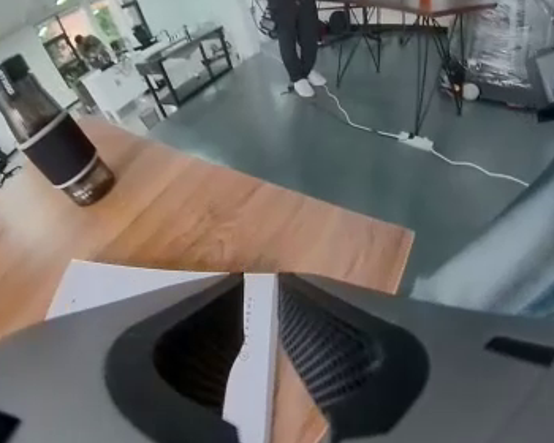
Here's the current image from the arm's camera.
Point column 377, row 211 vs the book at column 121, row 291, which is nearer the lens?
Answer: The book at column 121, row 291.
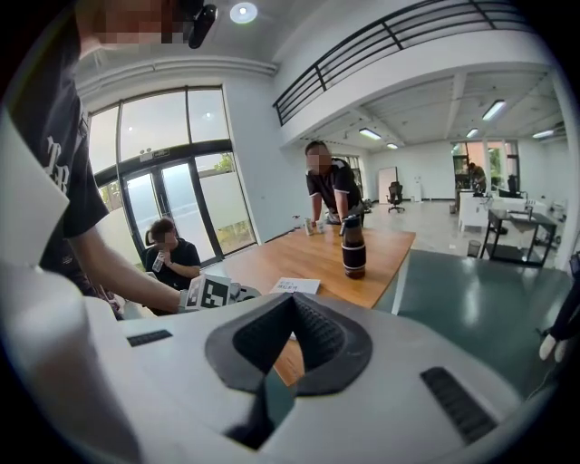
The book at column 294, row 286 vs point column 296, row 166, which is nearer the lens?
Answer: The book at column 294, row 286.
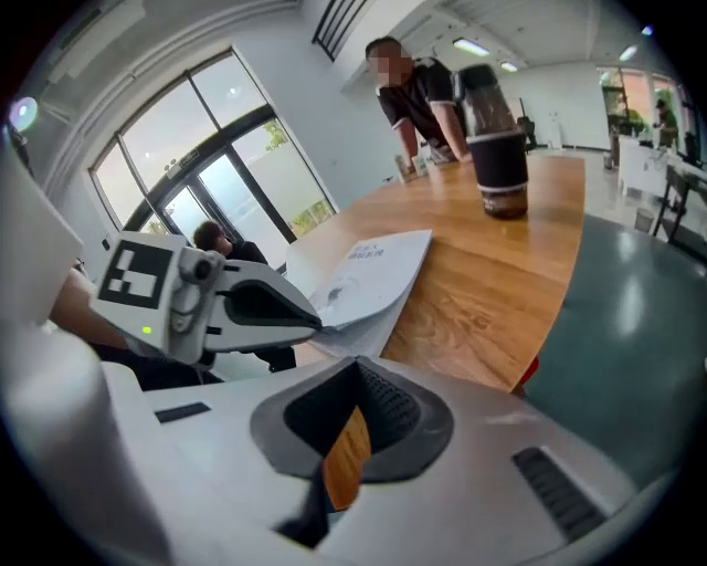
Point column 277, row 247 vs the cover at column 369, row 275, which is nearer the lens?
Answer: The cover at column 369, row 275.
